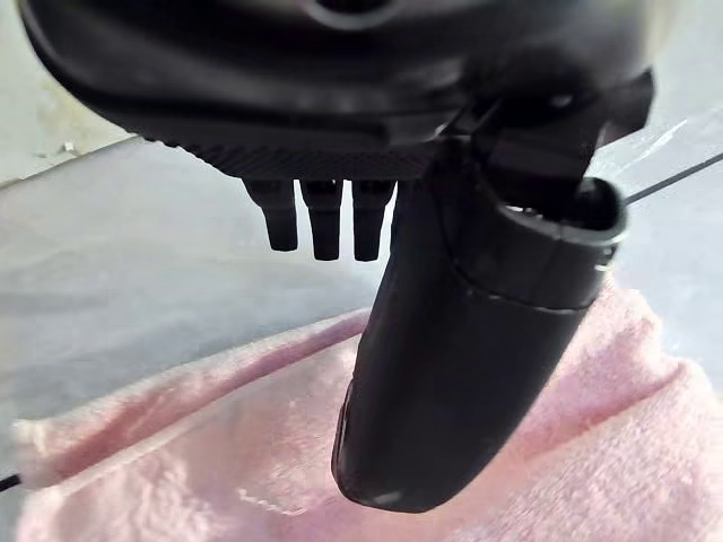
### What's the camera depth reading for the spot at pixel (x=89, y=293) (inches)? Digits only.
10.8

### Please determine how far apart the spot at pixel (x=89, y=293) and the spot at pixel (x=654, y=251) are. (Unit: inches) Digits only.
18.0

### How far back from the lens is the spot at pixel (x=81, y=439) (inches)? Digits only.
7.4

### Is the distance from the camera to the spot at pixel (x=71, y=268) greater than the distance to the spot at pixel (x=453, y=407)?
Yes

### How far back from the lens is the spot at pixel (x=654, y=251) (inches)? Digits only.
11.1

